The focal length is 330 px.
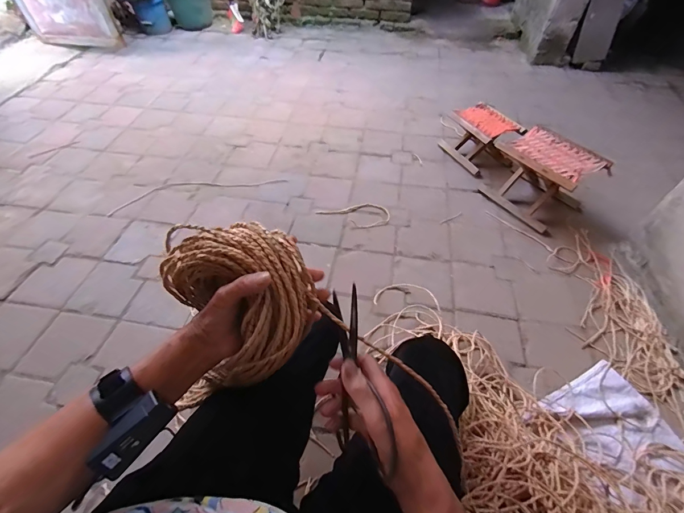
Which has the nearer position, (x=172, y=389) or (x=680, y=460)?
(x=172, y=389)

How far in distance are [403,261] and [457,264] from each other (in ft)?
0.652

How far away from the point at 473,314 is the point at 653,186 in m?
1.295

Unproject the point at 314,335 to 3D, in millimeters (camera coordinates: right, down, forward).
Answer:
(-40, 115, 484)

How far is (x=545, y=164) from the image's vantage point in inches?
48.42

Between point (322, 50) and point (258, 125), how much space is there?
3.806ft

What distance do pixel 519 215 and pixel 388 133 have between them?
2.576 feet

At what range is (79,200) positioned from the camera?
142.3 centimetres

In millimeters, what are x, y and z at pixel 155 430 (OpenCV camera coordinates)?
(-171, 159, 306)

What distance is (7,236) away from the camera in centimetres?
128.7

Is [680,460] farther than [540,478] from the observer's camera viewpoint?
Yes

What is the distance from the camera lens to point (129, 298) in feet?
3.610

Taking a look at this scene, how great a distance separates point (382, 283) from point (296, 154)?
0.856 meters

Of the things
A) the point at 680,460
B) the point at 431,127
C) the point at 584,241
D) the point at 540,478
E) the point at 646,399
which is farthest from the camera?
the point at 431,127

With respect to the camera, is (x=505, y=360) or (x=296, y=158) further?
(x=296, y=158)

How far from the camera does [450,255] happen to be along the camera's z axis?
124.6 centimetres

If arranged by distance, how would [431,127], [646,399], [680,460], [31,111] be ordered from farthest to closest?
1. [31,111]
2. [431,127]
3. [646,399]
4. [680,460]

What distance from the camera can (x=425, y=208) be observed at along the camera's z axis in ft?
4.575

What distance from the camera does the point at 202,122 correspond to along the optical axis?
1.747m

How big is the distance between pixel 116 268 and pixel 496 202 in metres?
1.488

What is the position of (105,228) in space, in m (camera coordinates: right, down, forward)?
(-0.917, -0.109, 1.297)

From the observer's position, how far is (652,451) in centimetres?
87.6

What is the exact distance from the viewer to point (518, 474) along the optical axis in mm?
691
